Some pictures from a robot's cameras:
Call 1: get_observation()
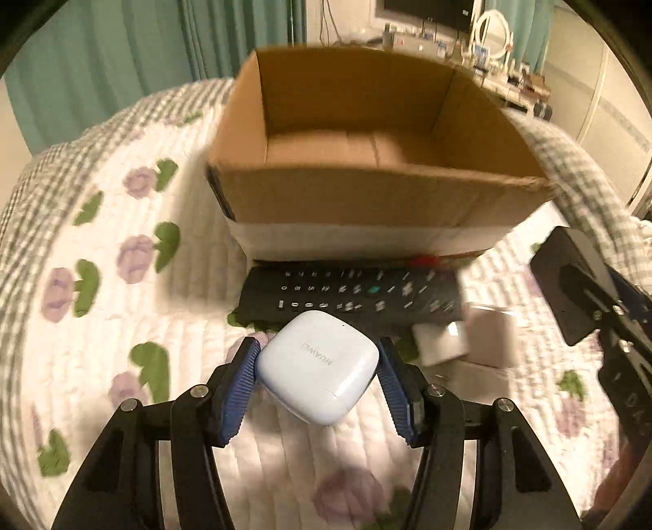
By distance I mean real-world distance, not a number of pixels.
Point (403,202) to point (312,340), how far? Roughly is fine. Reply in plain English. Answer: Roughly 3 in in a straight line.
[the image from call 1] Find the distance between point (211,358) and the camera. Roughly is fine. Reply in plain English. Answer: It's 6 in away.
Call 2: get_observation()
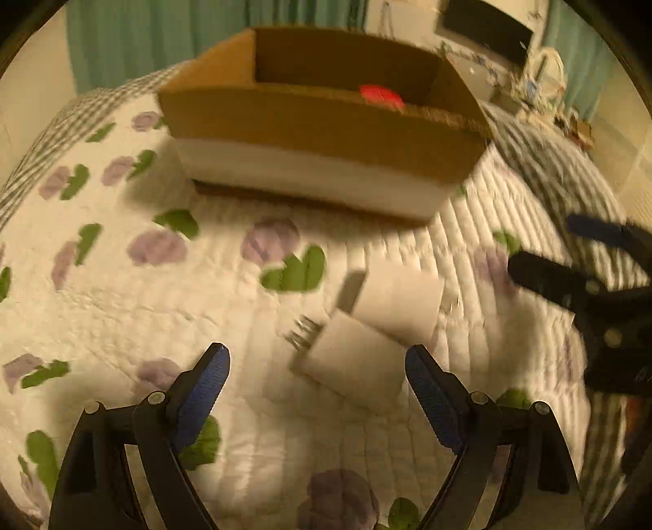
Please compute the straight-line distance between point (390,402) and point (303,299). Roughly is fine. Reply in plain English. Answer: Close to 3 in.
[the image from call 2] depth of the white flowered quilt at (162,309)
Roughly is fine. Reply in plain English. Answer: I'd estimate 5 in.
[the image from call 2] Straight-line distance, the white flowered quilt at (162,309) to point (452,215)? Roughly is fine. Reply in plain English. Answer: Estimated: 9 in.
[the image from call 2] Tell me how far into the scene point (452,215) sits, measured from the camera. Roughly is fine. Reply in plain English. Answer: That's 8 in.
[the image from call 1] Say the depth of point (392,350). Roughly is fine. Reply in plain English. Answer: Roughly 4 in.
